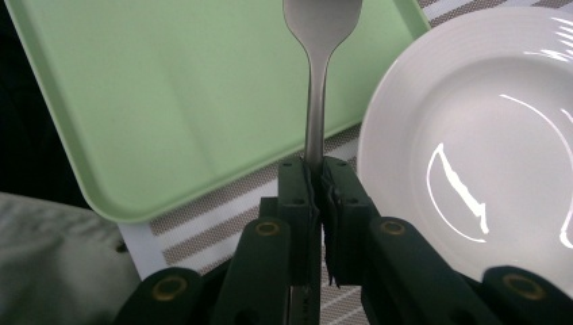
**What distance is point 181,197 from the camera at? Reply in plain English.**
Roughly 20.5 cm.

**What distance is point 203,150 from the camera at? Reply in plain English.**
Roughly 21.0 cm.

**What distance is point 353,312 from the camera at? Reply in plain English.**
Roughly 20.1 cm.

**What distance is point 277,140 from the camera at? Reply in plain English.**
Roughly 21.3 cm.

**What distance is point 533,175 from the camera at? Reply in plain English.**
Roughly 21.0 cm.

